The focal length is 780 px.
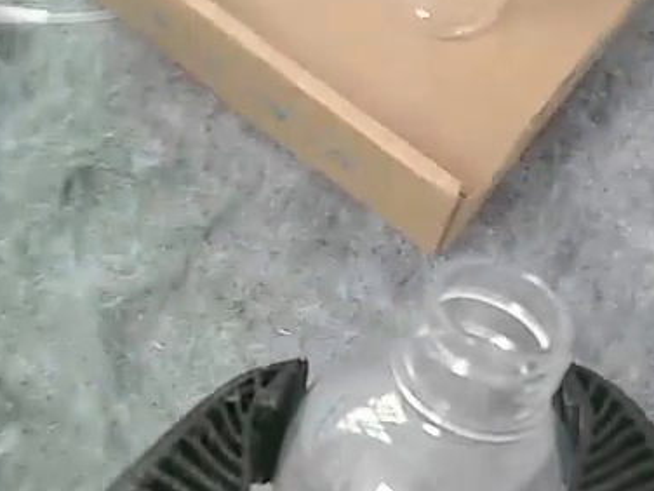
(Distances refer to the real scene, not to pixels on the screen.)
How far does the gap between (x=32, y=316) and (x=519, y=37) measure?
0.204 m

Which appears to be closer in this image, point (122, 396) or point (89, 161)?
point (122, 396)

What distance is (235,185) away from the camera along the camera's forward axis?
0.292 m

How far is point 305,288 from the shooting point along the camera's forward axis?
27.6 centimetres

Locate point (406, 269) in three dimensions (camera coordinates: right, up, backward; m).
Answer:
(0.028, -0.008, -0.278)

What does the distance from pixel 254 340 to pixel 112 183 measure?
78 mm

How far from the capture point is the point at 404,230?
0.901ft

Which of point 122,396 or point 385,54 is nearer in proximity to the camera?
point 122,396

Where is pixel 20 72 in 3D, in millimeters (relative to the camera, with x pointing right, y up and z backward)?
(-112, 64, -307)

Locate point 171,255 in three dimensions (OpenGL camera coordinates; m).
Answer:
(-0.054, -0.003, -0.282)

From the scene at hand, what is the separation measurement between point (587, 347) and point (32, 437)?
18.2cm

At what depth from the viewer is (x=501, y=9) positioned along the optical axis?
0.308 metres

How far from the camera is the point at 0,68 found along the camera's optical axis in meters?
0.308

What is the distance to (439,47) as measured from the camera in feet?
0.991

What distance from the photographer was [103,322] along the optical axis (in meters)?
0.274

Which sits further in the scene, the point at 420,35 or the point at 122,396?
the point at 420,35

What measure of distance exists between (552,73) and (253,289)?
5.54 inches

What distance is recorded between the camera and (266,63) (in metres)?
0.233

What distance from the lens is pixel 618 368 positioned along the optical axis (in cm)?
25.5

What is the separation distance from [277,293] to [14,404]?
0.089 metres

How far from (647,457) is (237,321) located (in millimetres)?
185
